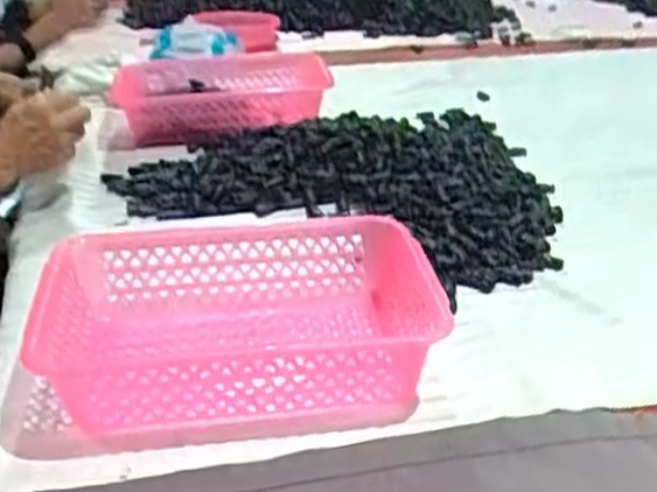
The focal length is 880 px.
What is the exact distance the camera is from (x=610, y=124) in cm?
142.0

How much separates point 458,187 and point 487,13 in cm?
143.4

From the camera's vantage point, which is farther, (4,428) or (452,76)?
(452,76)

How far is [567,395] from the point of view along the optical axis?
2.219ft

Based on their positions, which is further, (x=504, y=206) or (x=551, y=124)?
(x=551, y=124)

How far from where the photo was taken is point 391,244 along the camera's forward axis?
0.804 meters

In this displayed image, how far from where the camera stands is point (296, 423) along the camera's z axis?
671 mm

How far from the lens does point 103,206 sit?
1.092m

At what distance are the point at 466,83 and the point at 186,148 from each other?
0.482 meters

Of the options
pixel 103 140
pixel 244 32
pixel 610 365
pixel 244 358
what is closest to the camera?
pixel 244 358

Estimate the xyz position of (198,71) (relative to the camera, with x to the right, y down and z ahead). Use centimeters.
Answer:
(-20.0, -27.0, 137.2)

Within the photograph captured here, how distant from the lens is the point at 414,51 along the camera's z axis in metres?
1.840

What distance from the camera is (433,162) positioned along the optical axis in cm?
105.7

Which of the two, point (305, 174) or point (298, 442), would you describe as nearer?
point (298, 442)

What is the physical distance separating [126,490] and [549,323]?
38.9 cm

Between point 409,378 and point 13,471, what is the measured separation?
291 mm

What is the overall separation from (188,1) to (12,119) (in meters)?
1.037

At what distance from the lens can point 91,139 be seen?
1233mm

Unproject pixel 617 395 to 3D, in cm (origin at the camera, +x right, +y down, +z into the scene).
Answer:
(22.8, 11.8, 68.9)

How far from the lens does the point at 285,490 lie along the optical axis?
59.9 centimetres

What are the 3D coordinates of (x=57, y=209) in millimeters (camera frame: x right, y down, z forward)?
(-323, -44, 1063)

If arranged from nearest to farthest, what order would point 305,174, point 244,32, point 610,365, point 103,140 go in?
point 610,365
point 305,174
point 103,140
point 244,32

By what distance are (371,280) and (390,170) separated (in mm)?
236
